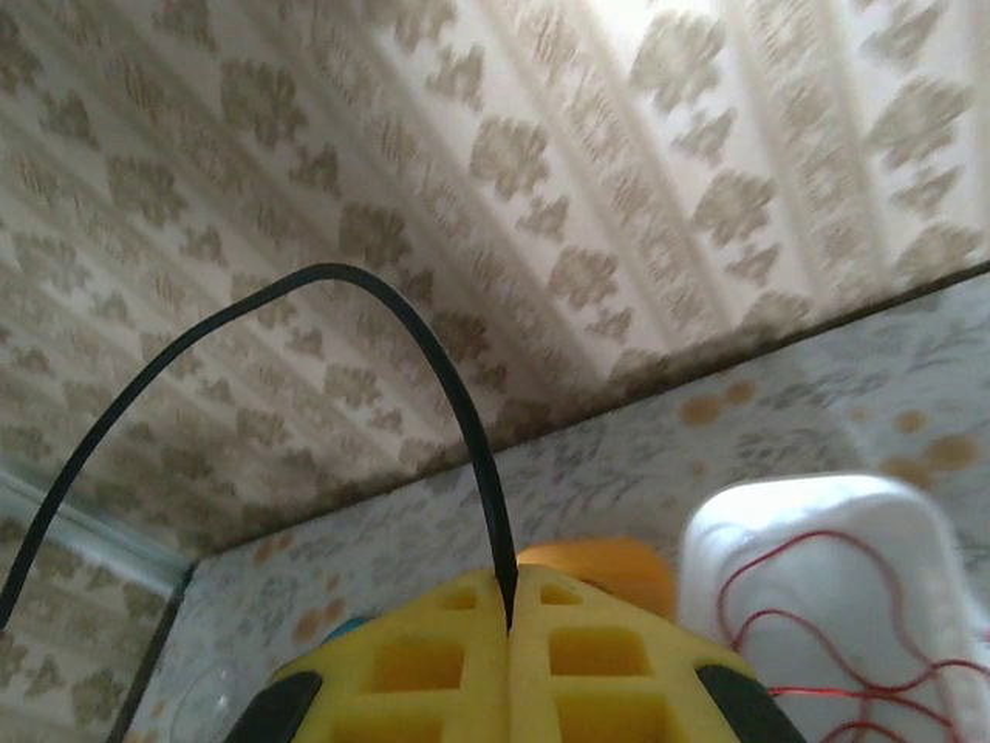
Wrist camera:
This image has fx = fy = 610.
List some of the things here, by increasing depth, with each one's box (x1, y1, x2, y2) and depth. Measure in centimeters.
- white plastic container: [678, 474, 990, 743], 42.7 cm
- orange object: [518, 539, 676, 621], 45.8 cm
- clear glass: [170, 661, 244, 743], 68.8 cm

